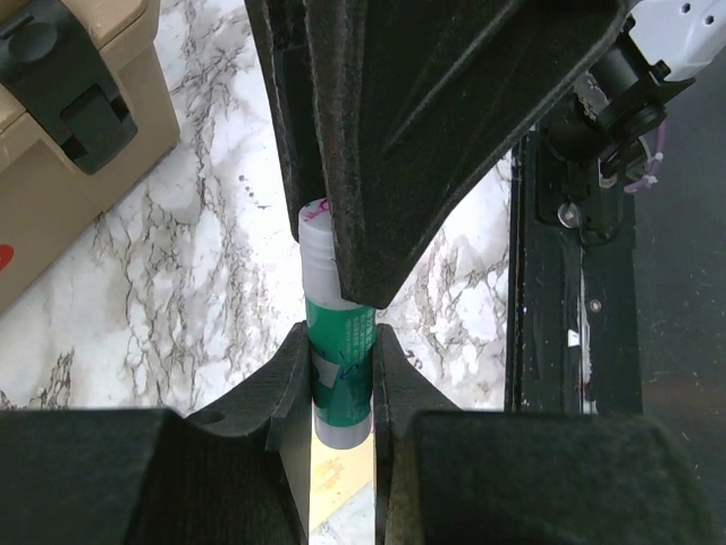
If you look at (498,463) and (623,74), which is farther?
(623,74)

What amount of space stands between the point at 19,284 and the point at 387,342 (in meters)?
0.36

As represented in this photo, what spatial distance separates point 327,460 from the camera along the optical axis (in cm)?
9.3

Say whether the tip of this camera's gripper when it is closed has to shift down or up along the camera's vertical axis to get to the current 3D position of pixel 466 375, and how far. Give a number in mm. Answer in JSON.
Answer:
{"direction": "down", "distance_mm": 71}

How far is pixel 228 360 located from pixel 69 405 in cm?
12.7

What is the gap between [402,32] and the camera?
0.07 meters

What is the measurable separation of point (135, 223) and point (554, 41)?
1.309 ft

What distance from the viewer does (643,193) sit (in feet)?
1.62

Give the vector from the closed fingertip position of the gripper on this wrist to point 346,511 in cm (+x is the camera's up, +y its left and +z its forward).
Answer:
(-16.7, 0.9, 20.3)

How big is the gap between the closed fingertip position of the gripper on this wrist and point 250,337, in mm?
260

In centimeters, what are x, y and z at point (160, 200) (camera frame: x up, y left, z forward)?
(7.2, 19.1, 41.0)

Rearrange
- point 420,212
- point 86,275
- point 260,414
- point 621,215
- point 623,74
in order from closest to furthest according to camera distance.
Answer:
point 260,414 → point 420,212 → point 623,74 → point 86,275 → point 621,215

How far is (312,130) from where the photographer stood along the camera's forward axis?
0.10m

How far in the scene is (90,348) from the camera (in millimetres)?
366

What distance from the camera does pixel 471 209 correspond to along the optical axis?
458 mm

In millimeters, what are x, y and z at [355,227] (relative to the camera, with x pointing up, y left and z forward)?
(10, 2, 91)

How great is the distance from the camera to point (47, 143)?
25.3cm

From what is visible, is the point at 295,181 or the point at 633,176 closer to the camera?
the point at 295,181

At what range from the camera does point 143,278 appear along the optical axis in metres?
0.39

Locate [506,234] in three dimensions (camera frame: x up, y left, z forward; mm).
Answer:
(45, -144, 457)

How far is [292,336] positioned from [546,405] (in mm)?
360

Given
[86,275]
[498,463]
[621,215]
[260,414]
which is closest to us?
[498,463]

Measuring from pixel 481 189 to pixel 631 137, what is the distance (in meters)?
0.14

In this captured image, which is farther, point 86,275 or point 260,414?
point 86,275

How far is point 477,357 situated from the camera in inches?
16.39

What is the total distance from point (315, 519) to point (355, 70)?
0.08 meters

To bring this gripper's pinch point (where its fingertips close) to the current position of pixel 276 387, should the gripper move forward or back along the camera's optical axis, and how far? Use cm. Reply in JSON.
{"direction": "back", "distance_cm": 5.8}
